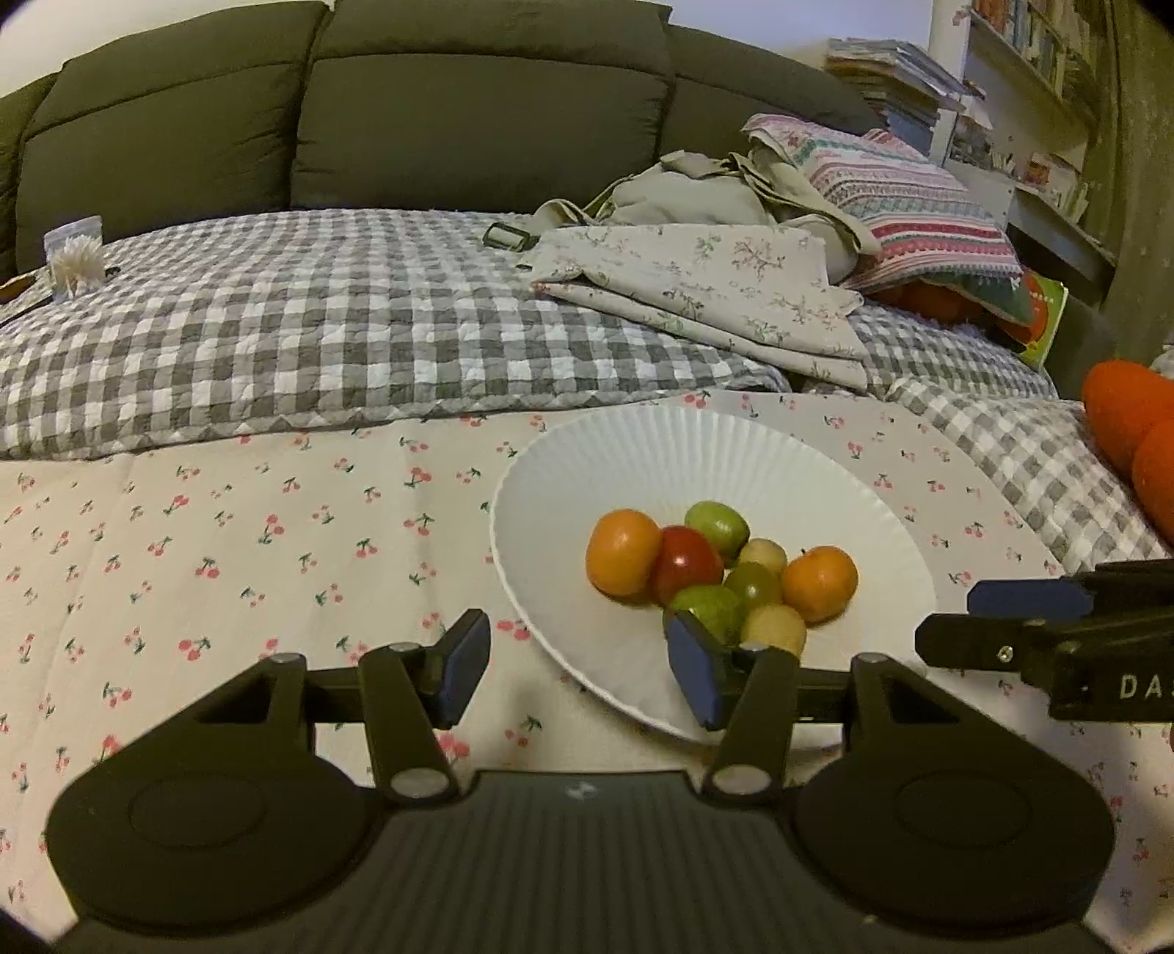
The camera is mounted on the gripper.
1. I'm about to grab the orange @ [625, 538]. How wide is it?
roughly 3 cm
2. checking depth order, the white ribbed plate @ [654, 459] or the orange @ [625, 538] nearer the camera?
That's the orange.
